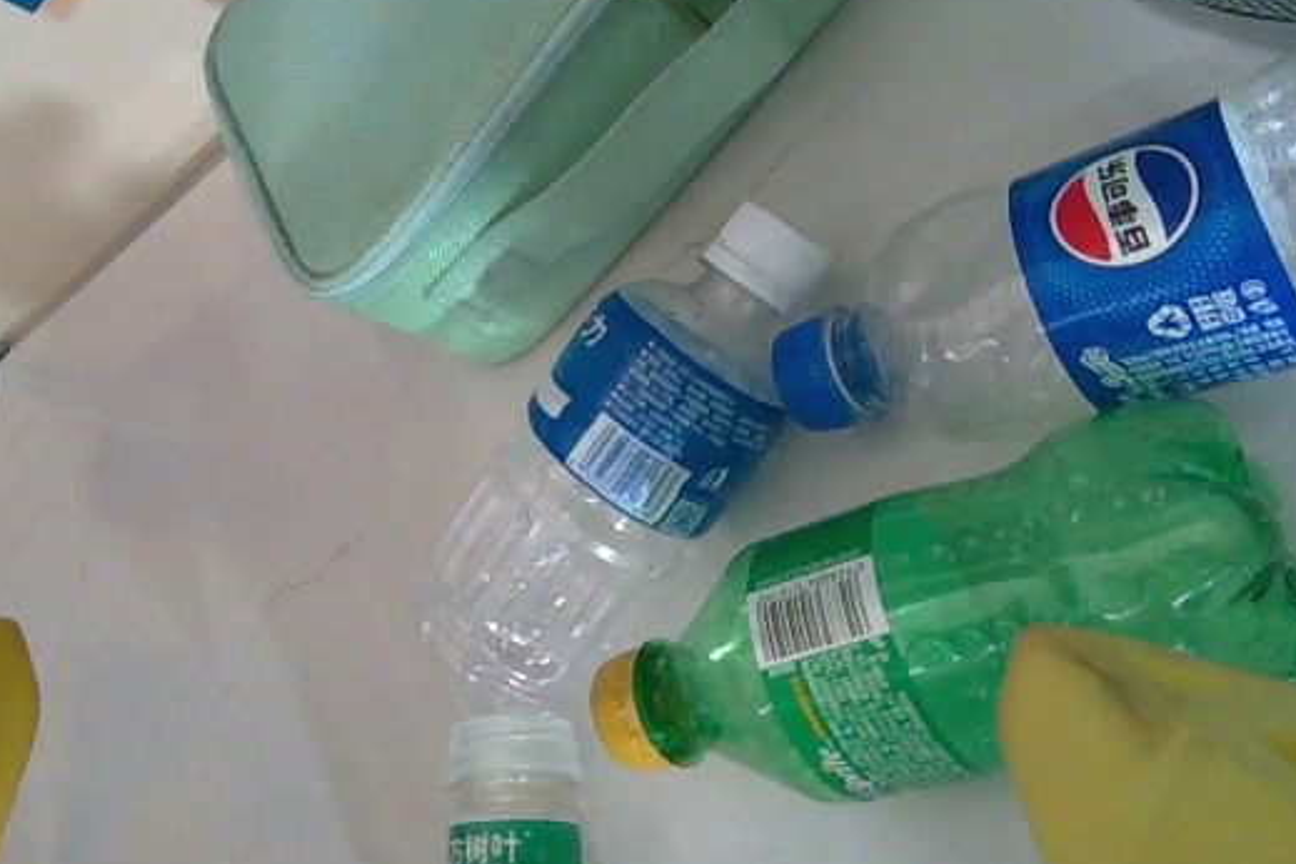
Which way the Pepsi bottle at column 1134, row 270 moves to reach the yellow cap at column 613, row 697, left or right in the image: left.
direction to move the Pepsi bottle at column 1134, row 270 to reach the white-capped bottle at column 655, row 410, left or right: left
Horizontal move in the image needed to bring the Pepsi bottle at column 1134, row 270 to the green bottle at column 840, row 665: left.
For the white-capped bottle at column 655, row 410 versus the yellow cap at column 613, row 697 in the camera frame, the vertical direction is up.
